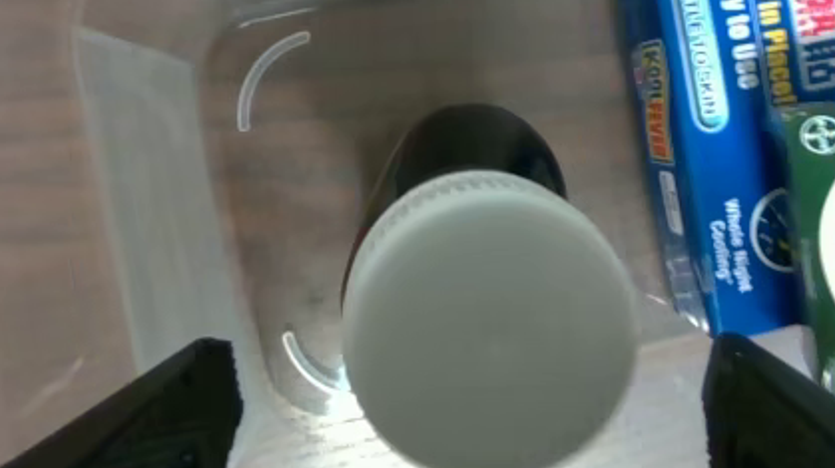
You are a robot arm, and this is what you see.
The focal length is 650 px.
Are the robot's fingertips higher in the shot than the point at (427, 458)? Yes.
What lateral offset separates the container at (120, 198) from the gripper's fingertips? Around 8.8 cm to the left.
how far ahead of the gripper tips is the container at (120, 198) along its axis Around 7.5 cm to go.
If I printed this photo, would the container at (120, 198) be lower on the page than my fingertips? No.
